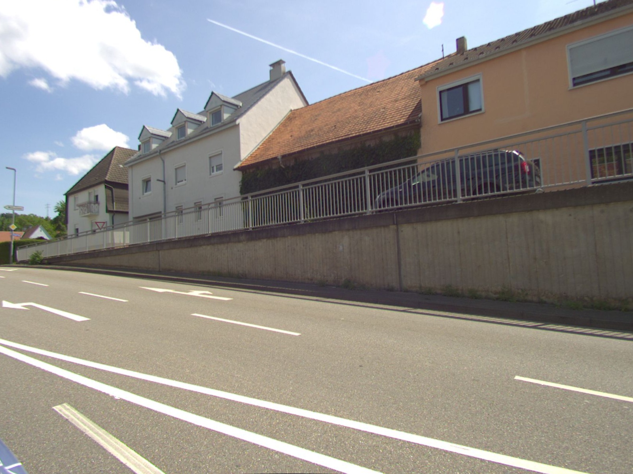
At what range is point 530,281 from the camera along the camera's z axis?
839cm

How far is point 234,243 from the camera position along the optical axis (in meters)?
14.3

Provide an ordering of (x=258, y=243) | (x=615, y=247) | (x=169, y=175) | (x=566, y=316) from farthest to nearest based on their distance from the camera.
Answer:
(x=169, y=175), (x=258, y=243), (x=615, y=247), (x=566, y=316)

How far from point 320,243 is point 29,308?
7.58m

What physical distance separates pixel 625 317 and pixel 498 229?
2681mm

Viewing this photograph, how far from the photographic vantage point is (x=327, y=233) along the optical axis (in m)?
11.7

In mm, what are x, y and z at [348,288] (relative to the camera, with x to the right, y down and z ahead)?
(870, 1394, 10970)

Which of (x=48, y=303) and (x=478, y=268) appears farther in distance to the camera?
(x=48, y=303)

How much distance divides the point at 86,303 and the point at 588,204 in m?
11.3

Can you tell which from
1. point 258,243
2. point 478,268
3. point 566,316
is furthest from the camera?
point 258,243

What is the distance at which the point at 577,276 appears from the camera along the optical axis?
7888 mm

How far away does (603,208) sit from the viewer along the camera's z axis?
765 cm

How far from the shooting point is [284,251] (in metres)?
12.7

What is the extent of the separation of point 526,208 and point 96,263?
21.8 metres

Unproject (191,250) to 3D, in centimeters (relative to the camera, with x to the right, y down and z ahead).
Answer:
(-518, 53, 1601)

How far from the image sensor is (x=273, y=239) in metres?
13.0

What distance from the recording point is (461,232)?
9.24 metres

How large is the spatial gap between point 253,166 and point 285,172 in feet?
7.62

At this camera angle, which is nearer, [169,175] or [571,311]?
[571,311]

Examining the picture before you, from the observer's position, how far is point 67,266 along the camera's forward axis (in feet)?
81.0

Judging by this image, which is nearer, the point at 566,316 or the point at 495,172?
the point at 566,316

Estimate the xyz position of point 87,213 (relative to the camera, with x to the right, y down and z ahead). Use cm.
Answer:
(-2172, -222, 3622)

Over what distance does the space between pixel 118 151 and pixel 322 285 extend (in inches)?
1412
